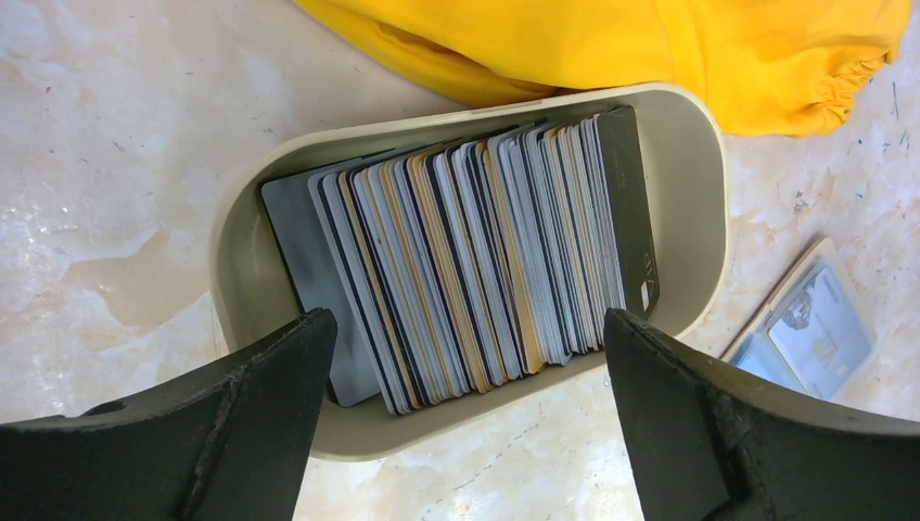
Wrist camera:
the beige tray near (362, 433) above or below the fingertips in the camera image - Below.
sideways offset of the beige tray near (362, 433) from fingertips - 3.5 cm to the left.
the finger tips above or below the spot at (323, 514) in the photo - Above.
